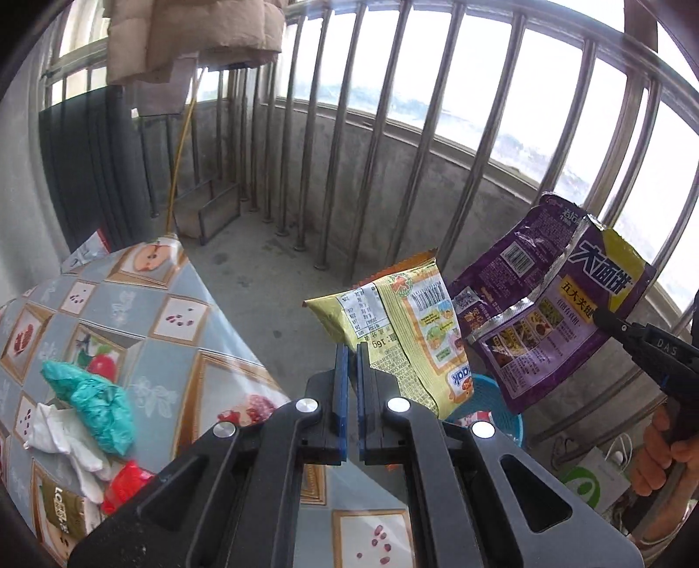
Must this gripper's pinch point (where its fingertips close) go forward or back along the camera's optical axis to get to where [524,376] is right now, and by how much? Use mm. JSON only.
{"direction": "forward", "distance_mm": 84}

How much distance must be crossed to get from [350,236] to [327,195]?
0.578 ft

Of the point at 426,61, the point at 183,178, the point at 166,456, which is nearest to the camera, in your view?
the point at 166,456

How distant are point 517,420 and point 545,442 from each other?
1.226ft

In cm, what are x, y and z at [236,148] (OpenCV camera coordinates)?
(-66.6, -78.2, 125.2)

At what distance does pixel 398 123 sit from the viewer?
697mm

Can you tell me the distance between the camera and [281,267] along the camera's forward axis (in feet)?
3.445

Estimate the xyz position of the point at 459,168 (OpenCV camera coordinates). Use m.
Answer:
(0.291, -0.332, 0.656)

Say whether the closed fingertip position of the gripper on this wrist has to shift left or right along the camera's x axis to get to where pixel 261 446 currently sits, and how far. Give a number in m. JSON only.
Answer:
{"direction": "left", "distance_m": 0.024}

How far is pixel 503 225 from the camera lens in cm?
63.3

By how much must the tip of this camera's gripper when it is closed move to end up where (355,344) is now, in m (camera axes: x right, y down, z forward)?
(0.000, -0.007, -0.001)

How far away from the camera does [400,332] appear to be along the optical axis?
0.458 ft

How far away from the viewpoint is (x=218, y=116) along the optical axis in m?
1.151

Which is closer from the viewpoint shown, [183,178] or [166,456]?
[166,456]

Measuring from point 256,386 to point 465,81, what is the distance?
667 mm

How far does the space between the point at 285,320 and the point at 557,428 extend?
94.0cm

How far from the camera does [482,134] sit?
1.626 feet

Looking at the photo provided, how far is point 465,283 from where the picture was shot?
0.987ft

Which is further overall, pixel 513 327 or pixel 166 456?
pixel 513 327

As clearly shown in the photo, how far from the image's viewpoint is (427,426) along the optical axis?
66mm

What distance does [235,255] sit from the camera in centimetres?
105.9

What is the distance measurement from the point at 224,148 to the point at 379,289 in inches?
64.75

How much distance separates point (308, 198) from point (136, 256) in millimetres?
802

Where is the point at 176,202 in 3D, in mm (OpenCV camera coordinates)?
(-863, -412, 1037)

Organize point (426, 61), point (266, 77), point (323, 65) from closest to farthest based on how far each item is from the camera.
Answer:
1. point (426, 61)
2. point (323, 65)
3. point (266, 77)

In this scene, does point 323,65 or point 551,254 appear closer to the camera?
point 551,254

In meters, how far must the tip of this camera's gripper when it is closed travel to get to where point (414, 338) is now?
0.035
